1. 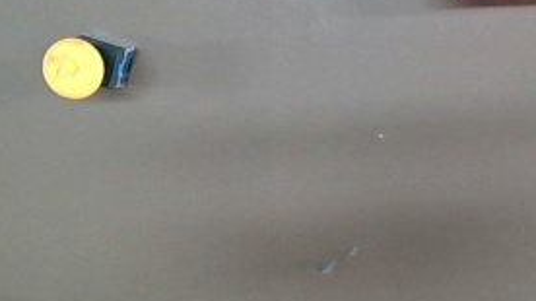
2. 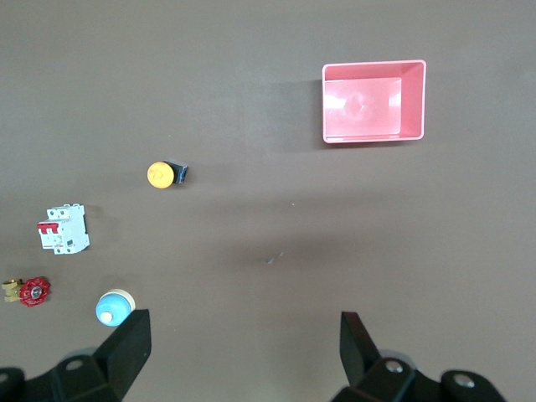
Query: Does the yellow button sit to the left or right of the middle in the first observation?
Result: left
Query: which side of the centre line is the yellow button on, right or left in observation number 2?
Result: left
